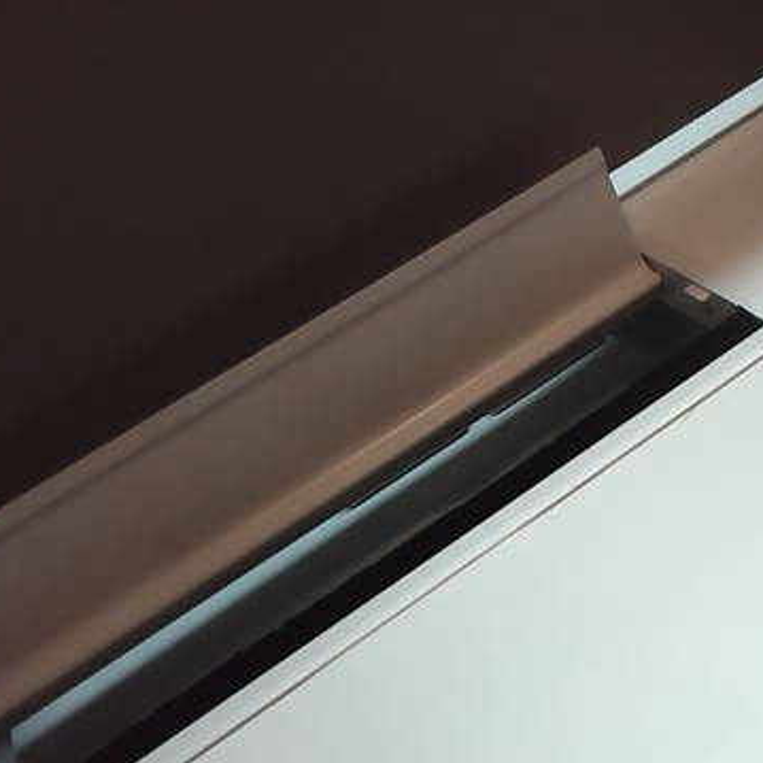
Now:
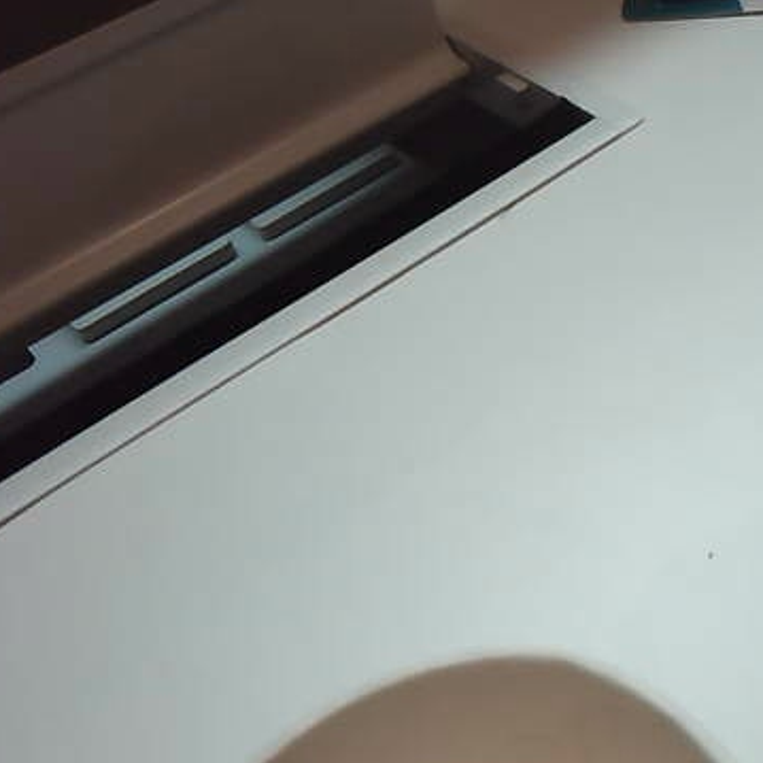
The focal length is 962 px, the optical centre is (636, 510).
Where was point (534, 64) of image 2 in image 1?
[715, 274]
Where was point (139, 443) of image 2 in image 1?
[397, 620]
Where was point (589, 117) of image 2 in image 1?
[762, 323]
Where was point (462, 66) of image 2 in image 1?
[655, 279]
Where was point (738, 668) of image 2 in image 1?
out of view
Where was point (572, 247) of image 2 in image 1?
[746, 444]
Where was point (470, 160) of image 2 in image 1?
[661, 365]
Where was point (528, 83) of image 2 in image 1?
[709, 293]
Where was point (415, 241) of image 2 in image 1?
[614, 440]
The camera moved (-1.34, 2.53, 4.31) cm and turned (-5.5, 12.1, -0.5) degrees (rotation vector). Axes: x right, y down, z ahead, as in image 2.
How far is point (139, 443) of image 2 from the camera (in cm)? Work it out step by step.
In image 1: (397, 620)
Lens distortion: small
Without the rotation = (397, 620) rotated by (5.5, -12.1, 0.5) degrees = (167, 529)
Disparity in y = 529 - 443 = 86 px
Pixels from centre = 529 - 510 = 19 px
Depth = (focal length · move down - pixels from centre · move ahead) / disparity = (962 · 2.53 - 19 · 4.31) / 86 = (2433.86 - 81.89) / 86 = 2351.97 / 86 = 27.3 cm
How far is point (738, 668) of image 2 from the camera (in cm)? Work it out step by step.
In image 1: out of view, so can't triangulate
Estimated depth ≈ 21.8 cm
